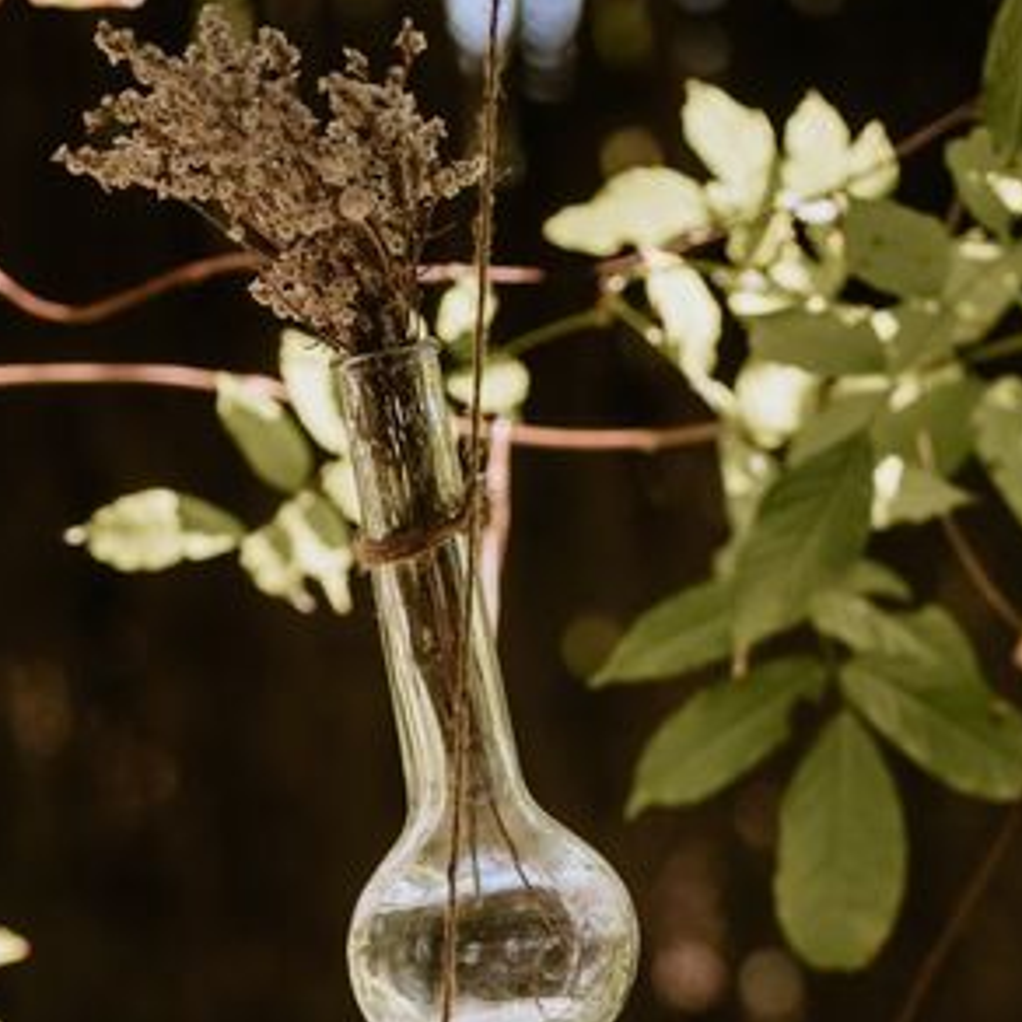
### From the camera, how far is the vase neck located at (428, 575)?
41.5in

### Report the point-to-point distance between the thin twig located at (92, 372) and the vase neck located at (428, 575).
14.8in

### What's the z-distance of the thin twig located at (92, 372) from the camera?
55.4in

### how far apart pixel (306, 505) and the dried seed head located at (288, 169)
14.7in

